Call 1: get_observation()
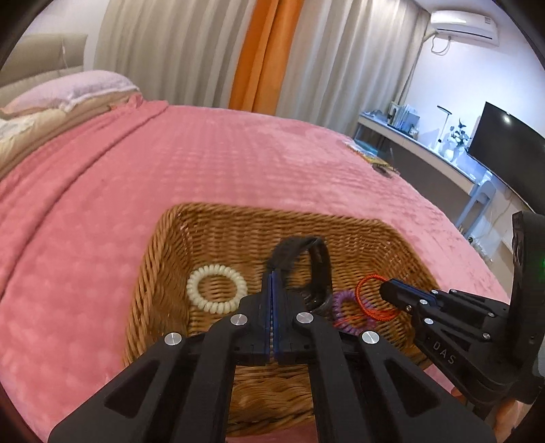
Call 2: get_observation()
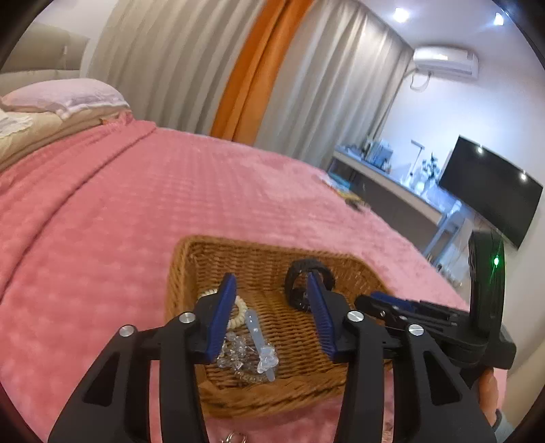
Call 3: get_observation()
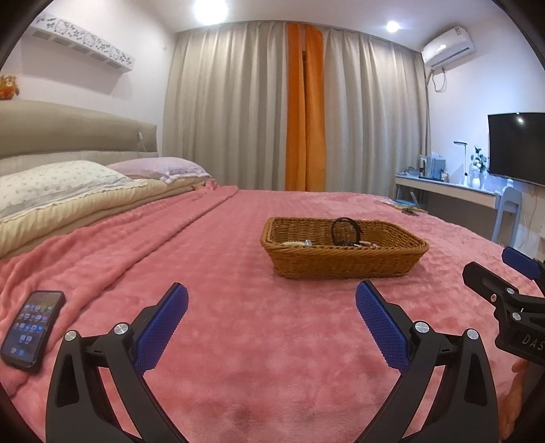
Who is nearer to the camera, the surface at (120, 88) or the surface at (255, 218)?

surface at (255, 218)

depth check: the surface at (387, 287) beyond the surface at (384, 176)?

no

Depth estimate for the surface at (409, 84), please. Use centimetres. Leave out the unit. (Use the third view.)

176.7

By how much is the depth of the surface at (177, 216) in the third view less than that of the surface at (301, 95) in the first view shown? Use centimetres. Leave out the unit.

100.1

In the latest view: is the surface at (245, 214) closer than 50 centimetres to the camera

no

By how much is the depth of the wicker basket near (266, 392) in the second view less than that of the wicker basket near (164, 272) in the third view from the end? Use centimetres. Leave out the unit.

3.0

